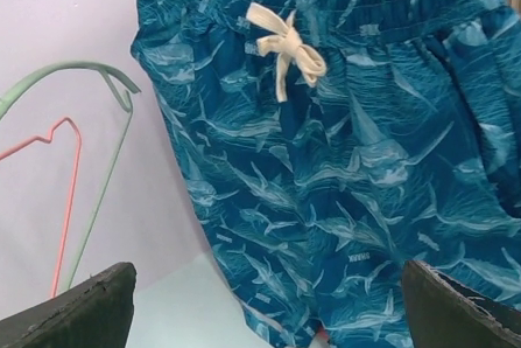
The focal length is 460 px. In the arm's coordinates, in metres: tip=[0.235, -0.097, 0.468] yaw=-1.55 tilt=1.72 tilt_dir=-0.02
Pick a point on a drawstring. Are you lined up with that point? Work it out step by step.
Drawstring: at (286, 41)
Spot straight below the gripper: below the picture
Gap right in the picture ≈ 0.006 m
Gap up in the picture ≈ 0.278 m
Picture right, in the arm's axes = (cos(yaw), sin(yaw)) = (cos(-1.55), sin(-1.55)) = (0.021, -1.000)
Picture up, in the arm's axes = (-sin(yaw), cos(yaw)) = (1.000, 0.021)
Move = gap right × picture right + gap up × picture up = 0.006 × (0.021, -1.000) + 0.278 × (1.000, 0.021) = (0.278, 0.000) m
New position = tip + move = (0.235, -0.097) + (0.278, 0.000) = (0.513, -0.097) m
Distance to move = √(0.278² + 0.000²) = 0.278 m
Lined up (within 0.02 m)? 0.278 ≥ 0.02, so no
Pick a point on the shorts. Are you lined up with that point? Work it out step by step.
Shorts: at (400, 160)
Spot straight below the gripper: below the picture
Gap right in the picture ≈ 0.076 m
Gap up in the picture ≈ 0.208 m
Picture right, in the arm's axes = (cos(yaw), sin(yaw)) = (cos(-1.55), sin(-1.55)) = (0.021, -1.000)
Picture up, in the arm's axes = (-sin(yaw), cos(yaw)) = (1.000, 0.021)
Move = gap right × picture right + gap up × picture up = 0.076 × (0.021, -1.000) + 0.208 × (1.000, 0.021) = (0.210, -0.072) m
New position = tip + move = (0.235, -0.097) + (0.210, -0.072) = (0.445, -0.169) m
Distance to move = √(0.210² + (-0.072)²) = 0.222 m
Lined up (within 0.02 m)? 0.222 ≥ 0.02, so no
